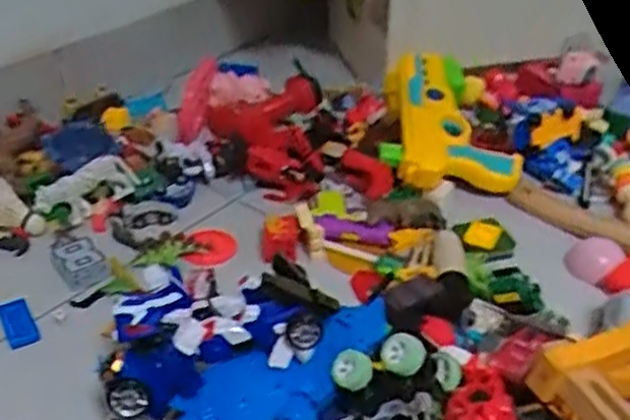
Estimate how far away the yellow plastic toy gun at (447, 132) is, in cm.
103.1
